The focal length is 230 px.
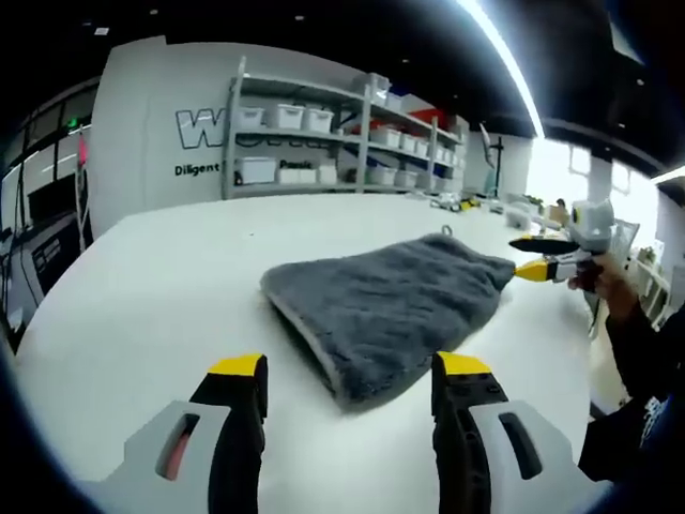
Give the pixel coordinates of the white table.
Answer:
[139, 278]

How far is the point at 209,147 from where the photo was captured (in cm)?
213.9

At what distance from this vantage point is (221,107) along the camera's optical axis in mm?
2020

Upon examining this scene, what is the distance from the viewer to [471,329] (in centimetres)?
20.2

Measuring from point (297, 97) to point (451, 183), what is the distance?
3.89 metres

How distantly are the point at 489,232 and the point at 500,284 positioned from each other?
1.818 ft

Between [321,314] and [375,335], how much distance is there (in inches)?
1.82

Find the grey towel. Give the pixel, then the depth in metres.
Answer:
(391, 305), 0.207 metres

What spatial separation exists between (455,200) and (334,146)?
258.0cm

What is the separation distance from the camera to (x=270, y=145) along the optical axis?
2.57 metres

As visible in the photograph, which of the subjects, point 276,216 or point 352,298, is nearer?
point 352,298

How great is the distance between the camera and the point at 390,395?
0.14m

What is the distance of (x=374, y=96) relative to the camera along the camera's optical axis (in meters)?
2.58

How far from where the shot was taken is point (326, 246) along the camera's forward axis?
1.388 feet

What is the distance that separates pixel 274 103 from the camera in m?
2.35

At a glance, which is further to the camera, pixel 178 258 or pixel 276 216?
pixel 276 216

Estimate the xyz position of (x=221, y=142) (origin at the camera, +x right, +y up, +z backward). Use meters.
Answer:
(-1.532, 1.381, -2.214)

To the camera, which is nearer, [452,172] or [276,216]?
[276,216]

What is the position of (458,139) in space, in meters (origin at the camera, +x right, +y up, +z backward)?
(2.477, 2.567, -4.091)
